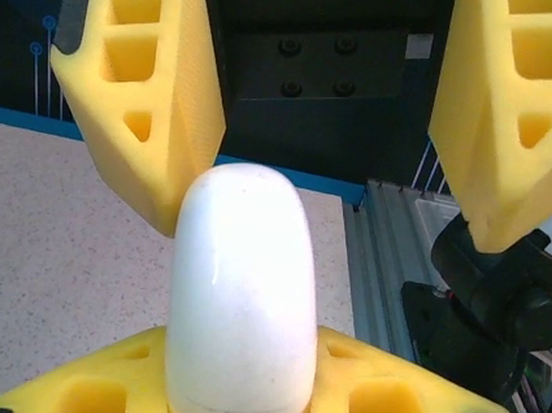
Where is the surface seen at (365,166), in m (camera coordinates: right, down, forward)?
(0.119, -0.054, 0.693)

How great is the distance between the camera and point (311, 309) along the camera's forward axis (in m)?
0.067

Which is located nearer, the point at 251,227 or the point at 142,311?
the point at 251,227

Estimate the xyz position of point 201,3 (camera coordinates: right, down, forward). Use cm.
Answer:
(-1.6, -4.5, 10.8)

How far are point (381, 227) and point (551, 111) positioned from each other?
53.8cm

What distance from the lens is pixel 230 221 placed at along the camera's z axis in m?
0.065

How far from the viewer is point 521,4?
0.297 feet

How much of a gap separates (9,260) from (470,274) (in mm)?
376

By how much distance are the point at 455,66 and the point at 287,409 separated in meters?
0.077

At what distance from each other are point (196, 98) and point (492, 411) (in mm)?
75

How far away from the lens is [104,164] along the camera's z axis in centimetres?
9.4

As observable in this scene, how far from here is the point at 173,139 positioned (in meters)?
0.086

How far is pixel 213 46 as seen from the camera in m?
0.123

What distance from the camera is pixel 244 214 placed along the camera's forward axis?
6.6cm

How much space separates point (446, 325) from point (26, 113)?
0.602 meters

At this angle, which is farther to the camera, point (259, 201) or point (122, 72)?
point (122, 72)

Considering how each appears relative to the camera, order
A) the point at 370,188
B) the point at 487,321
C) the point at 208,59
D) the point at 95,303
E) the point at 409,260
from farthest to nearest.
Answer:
the point at 370,188
the point at 409,260
the point at 95,303
the point at 487,321
the point at 208,59

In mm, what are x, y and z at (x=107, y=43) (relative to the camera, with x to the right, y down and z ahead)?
(-32, -31, 91)

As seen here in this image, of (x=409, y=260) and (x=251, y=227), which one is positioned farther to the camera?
(x=409, y=260)

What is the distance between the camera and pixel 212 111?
119 millimetres

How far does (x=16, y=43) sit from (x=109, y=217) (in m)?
0.314

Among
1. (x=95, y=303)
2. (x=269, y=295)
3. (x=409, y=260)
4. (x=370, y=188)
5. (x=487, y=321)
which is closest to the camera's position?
(x=269, y=295)

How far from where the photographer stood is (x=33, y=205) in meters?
0.504
